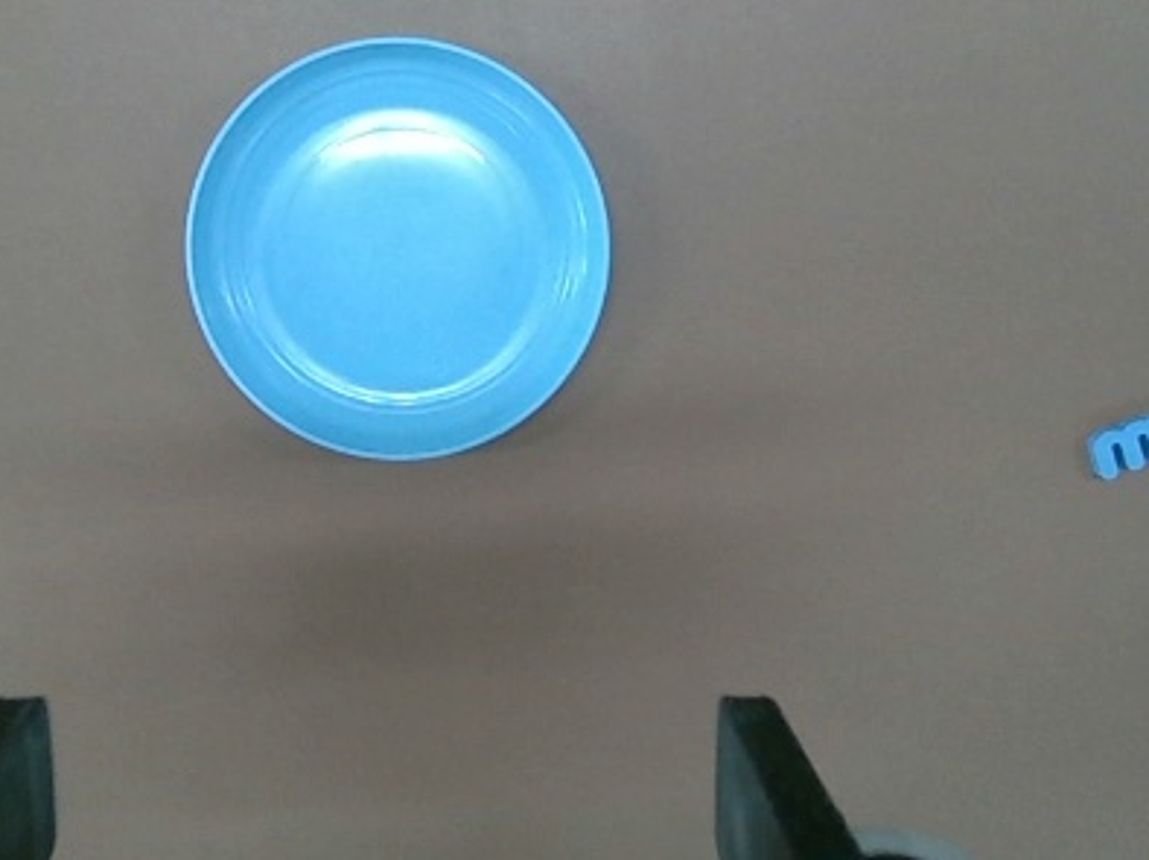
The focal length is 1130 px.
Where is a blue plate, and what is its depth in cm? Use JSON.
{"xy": [395, 252], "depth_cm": 54.7}
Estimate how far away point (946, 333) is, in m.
0.55
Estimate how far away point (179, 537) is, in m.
0.57
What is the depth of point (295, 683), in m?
0.57
